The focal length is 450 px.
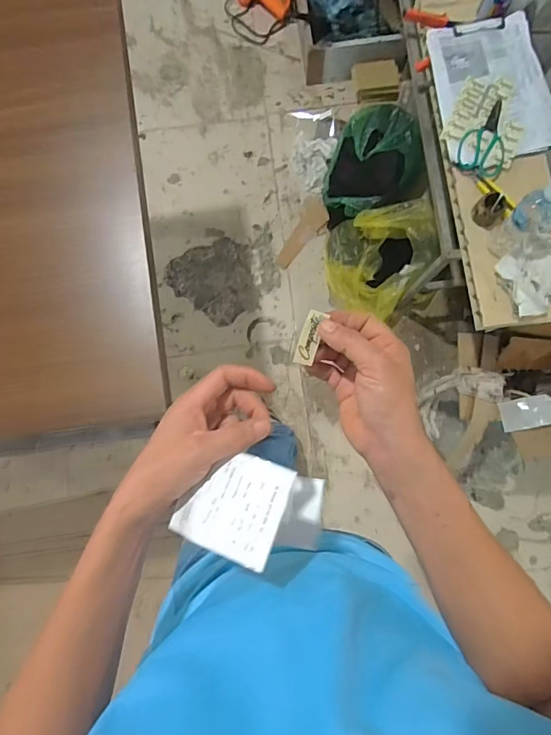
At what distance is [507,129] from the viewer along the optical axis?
966 mm

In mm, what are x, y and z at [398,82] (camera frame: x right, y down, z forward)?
(408, -946, 1482)

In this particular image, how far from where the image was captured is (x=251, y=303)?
4.805 feet

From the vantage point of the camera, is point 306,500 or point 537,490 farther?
point 537,490

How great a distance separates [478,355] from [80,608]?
42.97 inches

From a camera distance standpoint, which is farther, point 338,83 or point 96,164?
point 338,83

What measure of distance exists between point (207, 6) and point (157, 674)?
77.77 inches

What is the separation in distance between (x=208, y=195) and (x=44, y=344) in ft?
2.456

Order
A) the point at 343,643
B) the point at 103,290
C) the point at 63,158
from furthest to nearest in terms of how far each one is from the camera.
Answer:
1. the point at 103,290
2. the point at 63,158
3. the point at 343,643

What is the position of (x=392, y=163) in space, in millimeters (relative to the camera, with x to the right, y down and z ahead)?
(341, -595, 1303)

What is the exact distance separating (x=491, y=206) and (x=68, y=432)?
1.260 m

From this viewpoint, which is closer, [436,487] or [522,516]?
[436,487]

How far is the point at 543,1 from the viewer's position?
3.219 feet

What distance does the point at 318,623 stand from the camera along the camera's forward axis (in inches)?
13.02

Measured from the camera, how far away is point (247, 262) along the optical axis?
1.492 metres

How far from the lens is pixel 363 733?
221 millimetres

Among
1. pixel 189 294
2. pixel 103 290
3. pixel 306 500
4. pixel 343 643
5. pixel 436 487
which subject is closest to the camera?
pixel 343 643

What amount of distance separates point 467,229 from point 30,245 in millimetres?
1022

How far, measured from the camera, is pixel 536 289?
2.972ft

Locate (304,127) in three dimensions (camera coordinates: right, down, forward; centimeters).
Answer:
(9.8, -81.9, 152.3)

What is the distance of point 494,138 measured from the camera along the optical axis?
38.09 inches

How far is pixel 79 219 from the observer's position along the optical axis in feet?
3.722

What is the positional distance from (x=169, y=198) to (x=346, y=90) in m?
0.712
